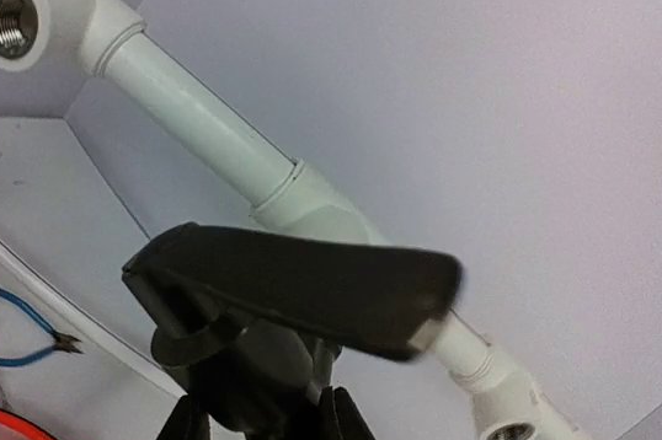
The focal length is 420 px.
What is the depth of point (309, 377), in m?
0.085
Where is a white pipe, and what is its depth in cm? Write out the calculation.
Pixel: (172, 96)
Opposite edges: (117, 49), (277, 187)
Span in pixels = sqrt((277 - 117)^2 + (187 - 49)^2) = 211 px
Real span: about 8.4 cm
Distance from the camera = focal length * real span / span in pixels = 420 * 8.4 / 211 = 16.7 cm
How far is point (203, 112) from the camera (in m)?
0.161
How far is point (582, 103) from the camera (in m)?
0.471
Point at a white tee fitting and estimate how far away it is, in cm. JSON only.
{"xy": [44, 7], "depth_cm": 12.1}
